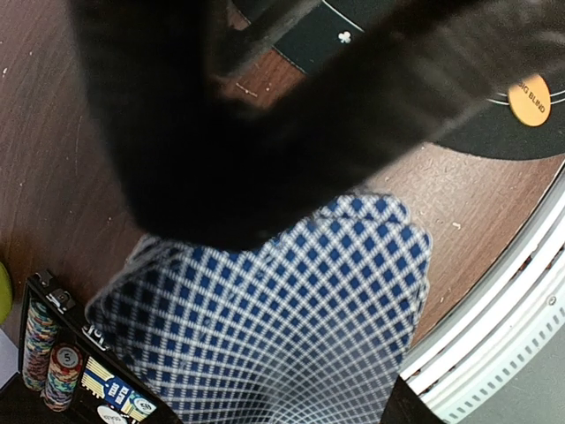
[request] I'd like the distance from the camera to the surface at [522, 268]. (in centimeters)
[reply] 21.0 centimetres
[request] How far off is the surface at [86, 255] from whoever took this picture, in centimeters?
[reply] 24.0 centimetres
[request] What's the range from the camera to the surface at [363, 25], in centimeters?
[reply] 17.7 centimetres
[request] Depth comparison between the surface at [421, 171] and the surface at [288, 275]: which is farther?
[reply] the surface at [421, 171]
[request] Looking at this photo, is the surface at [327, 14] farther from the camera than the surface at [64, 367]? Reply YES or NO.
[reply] NO
